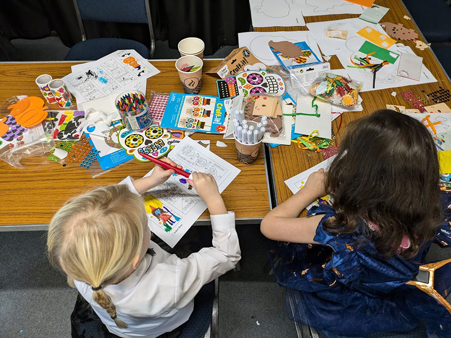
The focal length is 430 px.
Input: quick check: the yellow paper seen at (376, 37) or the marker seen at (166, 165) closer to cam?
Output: The marker.
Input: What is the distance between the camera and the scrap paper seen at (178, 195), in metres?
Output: Approximately 1.174m.
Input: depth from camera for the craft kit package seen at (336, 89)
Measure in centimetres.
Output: Approximately 135.3cm.
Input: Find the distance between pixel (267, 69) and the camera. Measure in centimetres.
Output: Approximately 142.7cm.
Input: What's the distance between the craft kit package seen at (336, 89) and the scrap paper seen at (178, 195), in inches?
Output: Approximately 23.5in.
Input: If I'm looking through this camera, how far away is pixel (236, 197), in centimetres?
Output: Approximately 115.8cm.
